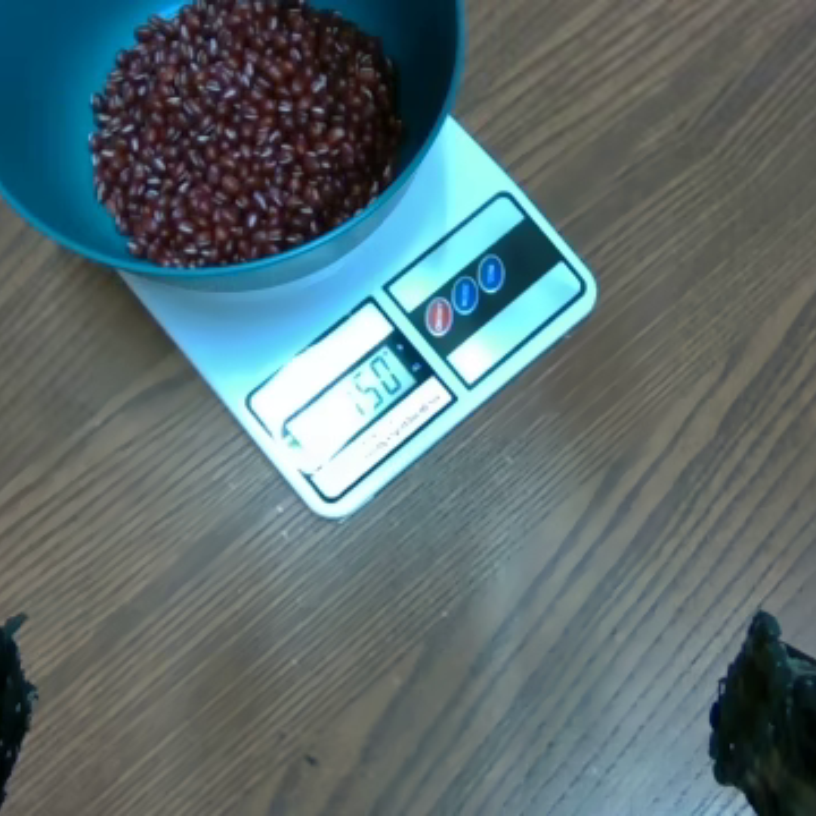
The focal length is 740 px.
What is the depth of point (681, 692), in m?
0.29
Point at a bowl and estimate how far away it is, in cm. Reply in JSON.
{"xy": [32, 46], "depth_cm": 26.6}
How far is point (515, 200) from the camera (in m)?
0.31
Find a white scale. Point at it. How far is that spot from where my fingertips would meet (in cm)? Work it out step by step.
Where the fingertips would meet: at (378, 671), depth ≈ 9.5 cm
White scale: at (350, 359), depth ≈ 29.9 cm
Ahead = object depth - fingertip depth = 29.9 - 9.5 = 20.4 cm
Right of the fingertips ≈ -1.3 cm
Down from the fingertips ≈ -5.4 cm
Total distance = √(ahead² + right² + down²) = √(20.4² + (-1.3)² + (-5.4)²) = 21.1 cm
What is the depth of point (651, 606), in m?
0.30
